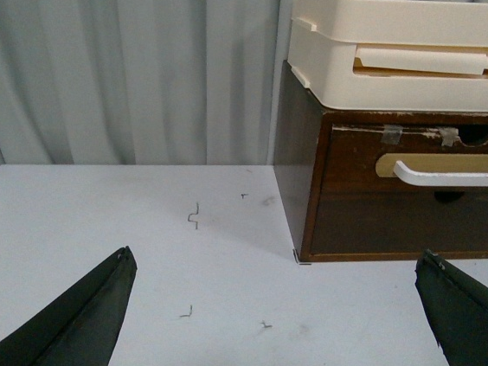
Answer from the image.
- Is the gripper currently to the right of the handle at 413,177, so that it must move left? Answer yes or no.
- No.
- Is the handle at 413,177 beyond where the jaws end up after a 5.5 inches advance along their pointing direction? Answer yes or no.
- Yes.
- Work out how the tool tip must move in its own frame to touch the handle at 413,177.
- Right: 7.0 inches; down: 4.4 inches; forward: 9.3 inches.
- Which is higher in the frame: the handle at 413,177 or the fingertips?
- The handle at 413,177.
